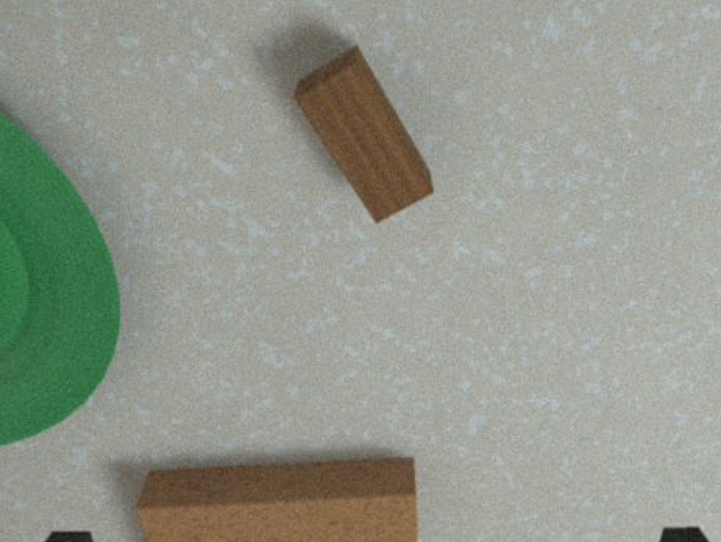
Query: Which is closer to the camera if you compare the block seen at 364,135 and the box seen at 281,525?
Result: The block is nearer.
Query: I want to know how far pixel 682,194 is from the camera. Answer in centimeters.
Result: Roughly 29.5 centimeters from the viewpoint.
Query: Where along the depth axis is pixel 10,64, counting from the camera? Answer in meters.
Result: It's roughly 0.276 meters from the lens.
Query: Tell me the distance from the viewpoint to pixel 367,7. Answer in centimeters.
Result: It's about 26.3 centimeters away.
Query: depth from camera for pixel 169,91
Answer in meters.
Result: It's roughly 0.279 meters from the lens.
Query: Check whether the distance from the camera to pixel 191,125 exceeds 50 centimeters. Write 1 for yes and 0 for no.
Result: 0
